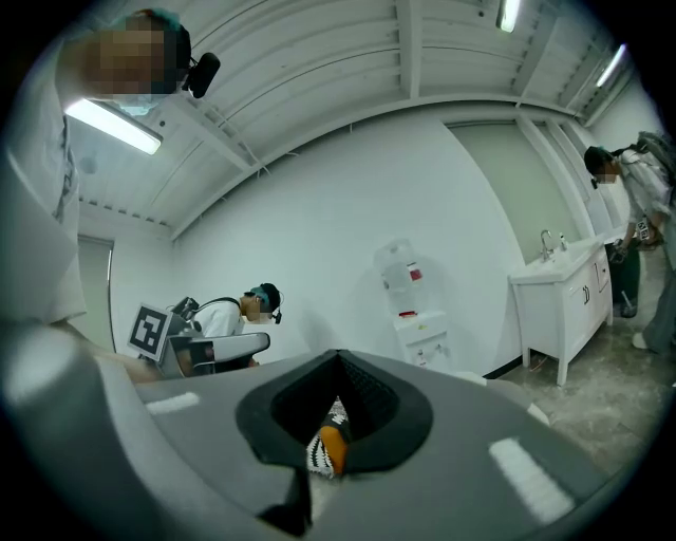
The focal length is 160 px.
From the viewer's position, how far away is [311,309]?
4.237 ft

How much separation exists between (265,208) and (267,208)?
2.9 centimetres

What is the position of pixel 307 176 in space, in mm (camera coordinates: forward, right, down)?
(1441, -302, -937)

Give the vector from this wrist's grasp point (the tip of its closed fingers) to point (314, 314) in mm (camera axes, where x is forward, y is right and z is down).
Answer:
(1174, -191, 302)

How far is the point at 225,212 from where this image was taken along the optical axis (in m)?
1.733

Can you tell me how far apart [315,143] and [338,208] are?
3.045ft

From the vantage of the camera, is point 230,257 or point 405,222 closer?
point 405,222

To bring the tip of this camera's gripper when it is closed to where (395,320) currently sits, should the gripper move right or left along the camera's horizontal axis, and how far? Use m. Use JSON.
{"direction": "right", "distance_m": 0.366}

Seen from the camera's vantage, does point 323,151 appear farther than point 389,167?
Yes

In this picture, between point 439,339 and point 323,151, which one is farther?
point 323,151

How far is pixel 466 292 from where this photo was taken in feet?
3.256

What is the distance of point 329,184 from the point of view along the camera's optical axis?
1.367 meters

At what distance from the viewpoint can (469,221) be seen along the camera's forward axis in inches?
40.42

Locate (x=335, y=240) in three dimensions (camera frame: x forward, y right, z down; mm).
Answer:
(1295, -24, -253)

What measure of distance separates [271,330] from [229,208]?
5.172 feet

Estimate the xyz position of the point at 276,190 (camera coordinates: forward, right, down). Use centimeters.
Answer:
(153.1, -65.9, -85.5)

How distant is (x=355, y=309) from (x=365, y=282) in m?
0.218

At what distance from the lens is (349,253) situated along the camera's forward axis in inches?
49.42

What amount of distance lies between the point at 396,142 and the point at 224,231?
2147 mm

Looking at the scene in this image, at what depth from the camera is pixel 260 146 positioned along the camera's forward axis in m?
1.378

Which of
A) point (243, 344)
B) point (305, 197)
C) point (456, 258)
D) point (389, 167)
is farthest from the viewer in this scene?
point (305, 197)

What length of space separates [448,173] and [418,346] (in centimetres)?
139.3

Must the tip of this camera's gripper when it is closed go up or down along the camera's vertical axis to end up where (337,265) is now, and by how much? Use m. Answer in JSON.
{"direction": "up", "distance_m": 0.096}

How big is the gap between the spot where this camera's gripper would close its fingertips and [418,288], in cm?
88.1

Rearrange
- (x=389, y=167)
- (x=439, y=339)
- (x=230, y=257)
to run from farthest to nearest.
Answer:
(x=230, y=257) > (x=389, y=167) > (x=439, y=339)

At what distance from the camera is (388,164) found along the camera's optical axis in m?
1.242

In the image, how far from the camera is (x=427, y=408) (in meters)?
0.043
